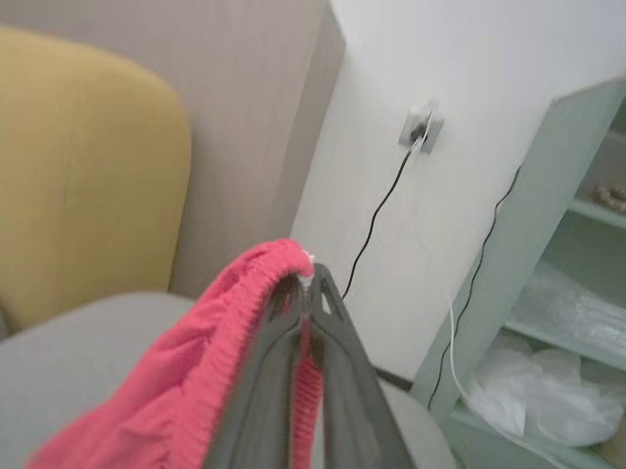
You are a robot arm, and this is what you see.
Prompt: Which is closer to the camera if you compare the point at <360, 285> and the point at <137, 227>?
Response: The point at <137, 227>

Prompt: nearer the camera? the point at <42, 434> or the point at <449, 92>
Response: The point at <42, 434>

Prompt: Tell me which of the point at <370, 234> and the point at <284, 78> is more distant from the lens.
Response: The point at <370, 234>

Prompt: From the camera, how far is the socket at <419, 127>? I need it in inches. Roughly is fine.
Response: 33 in

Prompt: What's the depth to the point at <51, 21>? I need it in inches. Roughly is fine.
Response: 28 in

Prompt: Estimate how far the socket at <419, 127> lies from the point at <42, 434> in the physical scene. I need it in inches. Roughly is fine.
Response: 35 in

